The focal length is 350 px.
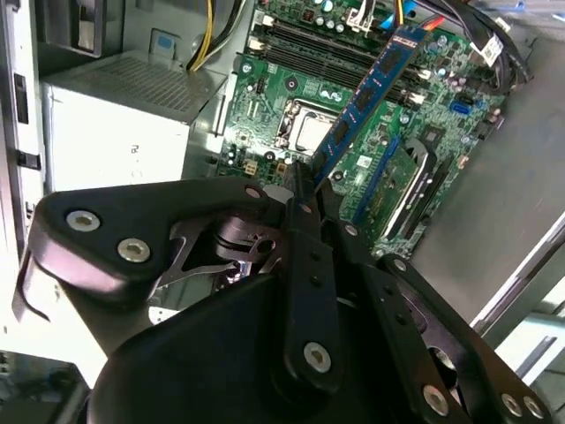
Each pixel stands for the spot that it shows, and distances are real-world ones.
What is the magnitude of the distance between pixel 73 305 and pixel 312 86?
296 mm

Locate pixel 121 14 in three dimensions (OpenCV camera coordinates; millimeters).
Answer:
(-139, -170, 301)

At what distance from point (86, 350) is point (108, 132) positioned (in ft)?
0.545

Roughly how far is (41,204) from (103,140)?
150 millimetres

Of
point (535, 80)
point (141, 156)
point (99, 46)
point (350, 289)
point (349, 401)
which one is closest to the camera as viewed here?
point (349, 401)

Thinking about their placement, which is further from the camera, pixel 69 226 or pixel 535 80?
pixel 535 80

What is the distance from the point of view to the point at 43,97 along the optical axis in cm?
19.1

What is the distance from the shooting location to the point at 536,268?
232 mm

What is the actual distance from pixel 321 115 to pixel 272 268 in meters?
0.259

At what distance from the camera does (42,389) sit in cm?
197.6

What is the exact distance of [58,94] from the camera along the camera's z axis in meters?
0.191

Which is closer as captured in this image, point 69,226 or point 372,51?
point 69,226

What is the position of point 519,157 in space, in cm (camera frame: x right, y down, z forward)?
(20.1, -4.4, 29.2)

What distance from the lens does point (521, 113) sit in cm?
30.3

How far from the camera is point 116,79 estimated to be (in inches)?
8.97

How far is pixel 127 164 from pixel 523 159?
305 mm

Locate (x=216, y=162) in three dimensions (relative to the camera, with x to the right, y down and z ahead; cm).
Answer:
(-6.8, -5.0, 37.0)

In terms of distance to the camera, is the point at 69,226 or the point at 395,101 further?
the point at 395,101

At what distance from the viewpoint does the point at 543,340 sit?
47.5cm

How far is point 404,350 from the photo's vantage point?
2.95 inches

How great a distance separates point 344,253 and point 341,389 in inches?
1.94

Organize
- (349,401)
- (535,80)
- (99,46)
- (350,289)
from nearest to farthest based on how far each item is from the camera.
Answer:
(349,401)
(350,289)
(99,46)
(535,80)

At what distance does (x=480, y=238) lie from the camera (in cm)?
31.3
